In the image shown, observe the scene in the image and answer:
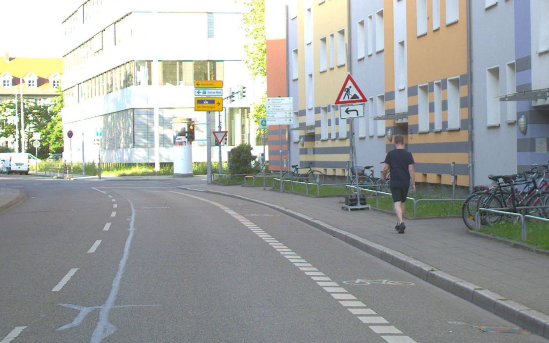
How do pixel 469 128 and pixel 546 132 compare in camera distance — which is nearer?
pixel 546 132

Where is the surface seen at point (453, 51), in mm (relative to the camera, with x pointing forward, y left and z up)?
(35900, -4823, 3193)

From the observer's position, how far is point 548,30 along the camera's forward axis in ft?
89.0

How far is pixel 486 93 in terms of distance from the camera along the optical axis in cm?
3273

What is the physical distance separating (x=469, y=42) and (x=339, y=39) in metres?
19.1

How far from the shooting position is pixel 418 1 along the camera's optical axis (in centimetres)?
4022

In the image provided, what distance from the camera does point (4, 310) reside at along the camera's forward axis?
45.7 ft

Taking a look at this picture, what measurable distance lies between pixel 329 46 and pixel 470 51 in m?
21.0

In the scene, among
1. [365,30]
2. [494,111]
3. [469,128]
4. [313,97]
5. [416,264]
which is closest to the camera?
[416,264]

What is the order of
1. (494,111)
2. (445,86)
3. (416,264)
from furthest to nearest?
1. (445,86)
2. (494,111)
3. (416,264)

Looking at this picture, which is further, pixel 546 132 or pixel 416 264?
pixel 546 132

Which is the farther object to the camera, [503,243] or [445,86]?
[445,86]

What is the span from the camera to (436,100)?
38661mm

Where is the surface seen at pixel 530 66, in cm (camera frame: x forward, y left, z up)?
(2846, -544, 222)

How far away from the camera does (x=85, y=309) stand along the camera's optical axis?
13584mm

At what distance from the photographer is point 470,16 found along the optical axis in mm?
35254

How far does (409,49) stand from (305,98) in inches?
740

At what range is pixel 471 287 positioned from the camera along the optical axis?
1520cm

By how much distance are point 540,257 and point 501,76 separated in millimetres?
13929

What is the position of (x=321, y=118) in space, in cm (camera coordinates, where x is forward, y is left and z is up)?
(5706, -202, 225)

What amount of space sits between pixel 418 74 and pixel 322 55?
1676 centimetres

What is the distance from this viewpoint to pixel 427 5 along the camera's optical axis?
3878 centimetres

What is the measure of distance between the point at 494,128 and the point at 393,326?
19997 mm
